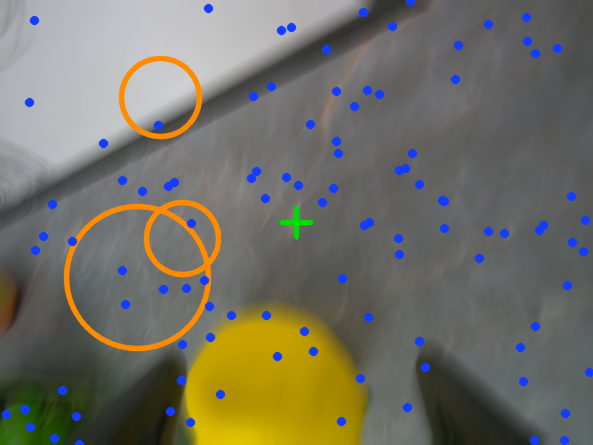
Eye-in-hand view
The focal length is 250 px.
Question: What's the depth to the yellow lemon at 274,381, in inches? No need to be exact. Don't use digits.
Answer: four inches

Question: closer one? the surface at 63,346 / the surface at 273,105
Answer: the surface at 273,105

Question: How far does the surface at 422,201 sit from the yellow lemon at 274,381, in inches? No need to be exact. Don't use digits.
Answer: five inches

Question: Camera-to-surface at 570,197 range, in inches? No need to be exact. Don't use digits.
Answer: five inches

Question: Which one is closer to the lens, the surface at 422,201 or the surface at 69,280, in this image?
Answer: the surface at 422,201

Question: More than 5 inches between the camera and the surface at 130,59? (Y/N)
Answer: Y

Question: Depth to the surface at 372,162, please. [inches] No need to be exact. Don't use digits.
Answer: six inches

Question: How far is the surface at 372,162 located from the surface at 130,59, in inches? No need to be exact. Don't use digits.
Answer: eight inches

